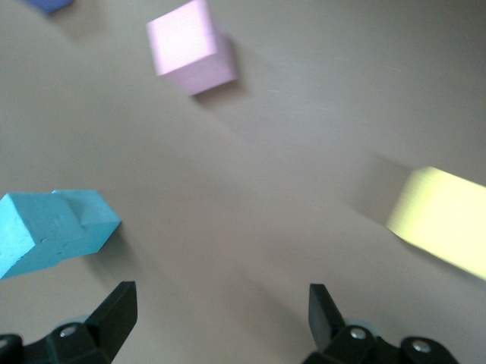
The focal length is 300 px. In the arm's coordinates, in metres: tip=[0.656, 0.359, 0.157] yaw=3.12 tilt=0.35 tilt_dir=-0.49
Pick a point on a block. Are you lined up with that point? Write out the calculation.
Block: at (48, 229)
Spot straight below the gripper: (280, 243)
Gap right in the picture ≈ -0.216 m
Gap up in the picture ≈ 0.021 m
Picture right, in the arm's axes = (cos(yaw), sin(yaw)) = (cos(3.12), sin(3.12)) = (-1.000, 0.022)
Picture up, in the arm's axes = (-sin(yaw), cos(yaw)) = (-0.022, -1.000)
Move = gap right · picture right + gap up · picture up = -0.216 · (-1.000, 0.022) + 0.021 · (-0.022, -1.000) = (0.216, -0.026) m
Target = tip + move = (0.656, 0.359) + (0.216, -0.026) = (0.872, 0.333) m
Distance to move = √(0.216² + (-0.026)²) = 0.218 m
Lined up (within 0.02 m)? 0.218 ≥ 0.02, so no
